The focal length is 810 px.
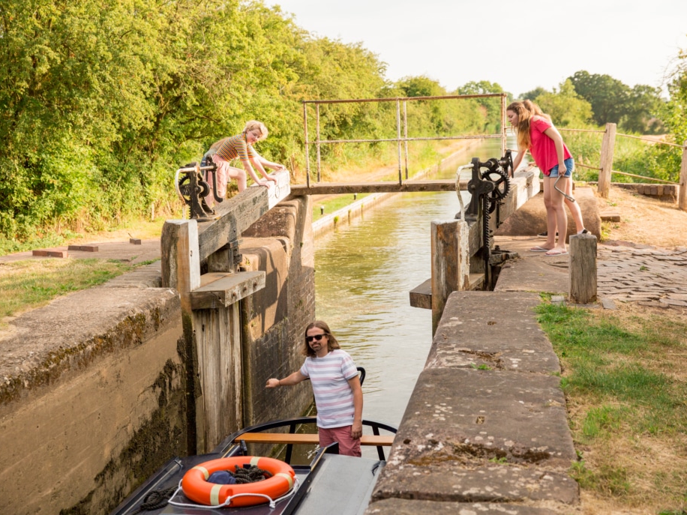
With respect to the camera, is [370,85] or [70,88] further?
[370,85]

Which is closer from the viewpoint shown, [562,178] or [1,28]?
[562,178]

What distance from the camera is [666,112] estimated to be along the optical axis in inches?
734

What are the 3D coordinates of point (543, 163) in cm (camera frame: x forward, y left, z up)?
(859, -213, 101)

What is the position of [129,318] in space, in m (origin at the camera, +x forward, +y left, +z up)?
(6.50, 1.72, -0.49)

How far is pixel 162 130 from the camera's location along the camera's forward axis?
18.8m

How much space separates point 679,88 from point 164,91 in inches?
481

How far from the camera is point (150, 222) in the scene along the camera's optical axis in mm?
17877

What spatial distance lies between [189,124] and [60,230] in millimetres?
5543

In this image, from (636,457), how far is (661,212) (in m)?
10.5

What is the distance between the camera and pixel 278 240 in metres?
11.1

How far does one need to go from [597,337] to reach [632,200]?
9484mm

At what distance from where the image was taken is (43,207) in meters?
14.4

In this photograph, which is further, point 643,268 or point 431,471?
point 643,268

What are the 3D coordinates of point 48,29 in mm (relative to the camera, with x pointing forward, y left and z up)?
(13305, 4838, 3738)

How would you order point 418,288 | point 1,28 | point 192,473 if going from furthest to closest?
1. point 1,28
2. point 418,288
3. point 192,473

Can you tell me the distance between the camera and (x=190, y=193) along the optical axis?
8.17 m

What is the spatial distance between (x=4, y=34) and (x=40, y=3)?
2.71 feet

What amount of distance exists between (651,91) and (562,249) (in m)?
17.5

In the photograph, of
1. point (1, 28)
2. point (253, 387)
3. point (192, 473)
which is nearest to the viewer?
point (192, 473)

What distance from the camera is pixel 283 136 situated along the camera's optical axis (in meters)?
26.1

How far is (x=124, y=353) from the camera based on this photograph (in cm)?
638

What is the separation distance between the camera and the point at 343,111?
34.9 m
